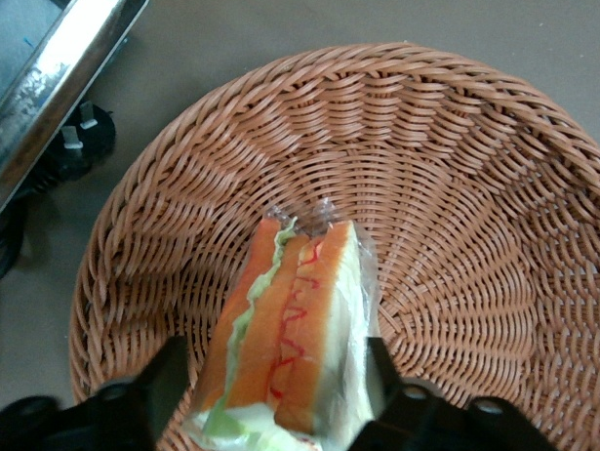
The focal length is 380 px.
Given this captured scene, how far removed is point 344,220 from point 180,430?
0.15 m

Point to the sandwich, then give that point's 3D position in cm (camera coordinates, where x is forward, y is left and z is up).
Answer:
[286, 335], at (12.5, 0.4, -3.6)

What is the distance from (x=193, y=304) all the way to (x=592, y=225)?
0.22m

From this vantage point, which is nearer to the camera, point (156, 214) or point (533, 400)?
point (156, 214)

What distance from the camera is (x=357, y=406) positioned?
0.456 feet

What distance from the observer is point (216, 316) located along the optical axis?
0.22 m

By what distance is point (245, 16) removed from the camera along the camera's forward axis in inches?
9.06

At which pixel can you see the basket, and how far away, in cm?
(460, 169), 22.1 cm

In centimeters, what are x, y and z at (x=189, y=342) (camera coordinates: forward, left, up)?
(21.7, 6.3, -6.7)

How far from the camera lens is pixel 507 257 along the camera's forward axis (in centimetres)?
22.1

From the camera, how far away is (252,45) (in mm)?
231

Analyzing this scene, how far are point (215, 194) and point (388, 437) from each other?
15.8 centimetres

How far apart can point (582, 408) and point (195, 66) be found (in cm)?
29.4

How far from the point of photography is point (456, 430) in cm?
10.0

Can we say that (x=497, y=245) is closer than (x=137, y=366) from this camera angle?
No

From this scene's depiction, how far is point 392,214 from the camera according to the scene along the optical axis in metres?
0.22

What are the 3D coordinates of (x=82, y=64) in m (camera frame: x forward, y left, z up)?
(0.152, 0.086, 0.064)

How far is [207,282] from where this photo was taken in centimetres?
21.7
